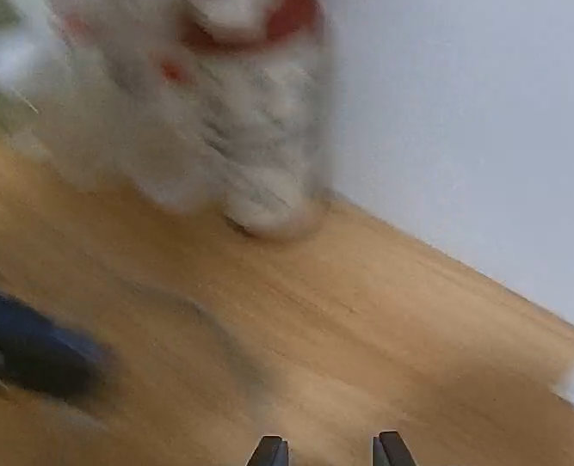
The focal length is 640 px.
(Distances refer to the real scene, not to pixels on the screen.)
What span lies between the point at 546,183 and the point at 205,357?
0.250m

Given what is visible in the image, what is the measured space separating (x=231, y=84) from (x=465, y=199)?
171mm

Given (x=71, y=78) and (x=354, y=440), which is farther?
(x=71, y=78)

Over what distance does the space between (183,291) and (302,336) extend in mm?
102

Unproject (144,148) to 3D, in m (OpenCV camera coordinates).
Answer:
(-0.112, -0.067, 0.490)

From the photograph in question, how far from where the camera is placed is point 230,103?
0.400 metres

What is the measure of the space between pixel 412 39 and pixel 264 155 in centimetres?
12.4

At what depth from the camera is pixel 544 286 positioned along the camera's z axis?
0.408 m

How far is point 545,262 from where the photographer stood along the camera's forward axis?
39.5 cm

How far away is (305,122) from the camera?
41.5 cm

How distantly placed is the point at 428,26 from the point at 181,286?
0.261 m

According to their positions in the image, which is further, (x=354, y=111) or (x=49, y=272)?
(x=49, y=272)

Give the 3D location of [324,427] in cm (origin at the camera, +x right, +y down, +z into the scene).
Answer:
(2.3, 12.0, 38.2)

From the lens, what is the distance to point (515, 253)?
410mm

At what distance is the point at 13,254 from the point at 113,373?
17.8cm

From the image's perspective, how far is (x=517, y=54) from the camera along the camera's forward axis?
32.2 cm

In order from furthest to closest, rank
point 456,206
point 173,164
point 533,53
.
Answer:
point 173,164 > point 456,206 > point 533,53

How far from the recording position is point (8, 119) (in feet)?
2.207

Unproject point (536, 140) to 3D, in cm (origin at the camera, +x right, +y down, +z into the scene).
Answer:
(14.2, -5.6, 34.6)

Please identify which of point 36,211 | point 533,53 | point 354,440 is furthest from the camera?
point 36,211

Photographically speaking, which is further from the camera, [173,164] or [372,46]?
[173,164]

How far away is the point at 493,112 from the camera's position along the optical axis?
0.358 meters

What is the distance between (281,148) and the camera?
42.2cm
